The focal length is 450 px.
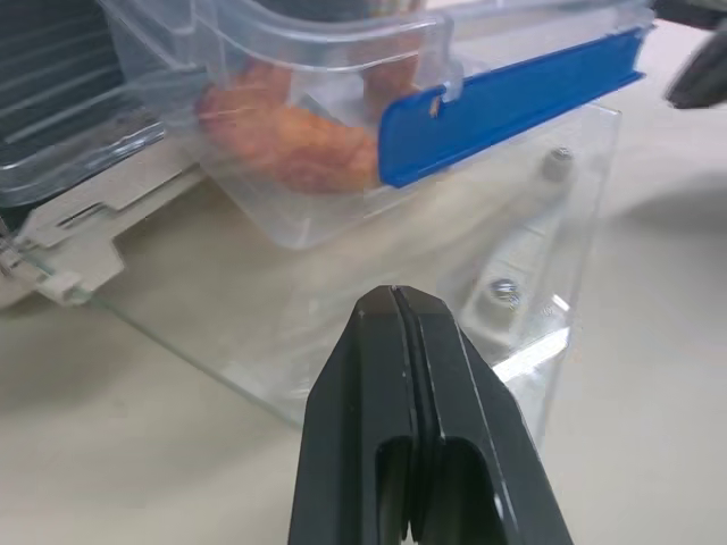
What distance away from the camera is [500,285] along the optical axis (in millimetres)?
176

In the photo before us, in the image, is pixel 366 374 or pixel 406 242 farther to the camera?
pixel 406 242

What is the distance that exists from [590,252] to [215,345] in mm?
157

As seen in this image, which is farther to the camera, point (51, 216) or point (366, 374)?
point (51, 216)

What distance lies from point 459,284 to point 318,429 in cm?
12.3

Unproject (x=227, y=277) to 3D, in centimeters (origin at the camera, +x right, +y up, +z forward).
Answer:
(-4.9, -0.1, 16.2)

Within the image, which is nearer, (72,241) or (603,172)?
(72,241)

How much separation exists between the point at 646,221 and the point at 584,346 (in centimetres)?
9.6

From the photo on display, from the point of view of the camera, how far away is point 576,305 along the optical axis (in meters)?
0.170

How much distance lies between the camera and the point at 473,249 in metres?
0.191

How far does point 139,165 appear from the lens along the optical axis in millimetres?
140

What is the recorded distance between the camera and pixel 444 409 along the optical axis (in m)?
0.060

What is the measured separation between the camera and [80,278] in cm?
13.5

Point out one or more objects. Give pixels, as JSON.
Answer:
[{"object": "blue clip", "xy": [500, 109]}]

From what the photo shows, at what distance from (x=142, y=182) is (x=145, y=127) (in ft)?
0.072

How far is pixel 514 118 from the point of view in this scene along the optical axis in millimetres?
160

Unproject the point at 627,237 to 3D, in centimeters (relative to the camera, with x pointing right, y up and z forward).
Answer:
(12.0, 1.7, 20.3)

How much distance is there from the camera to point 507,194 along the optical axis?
0.725 feet
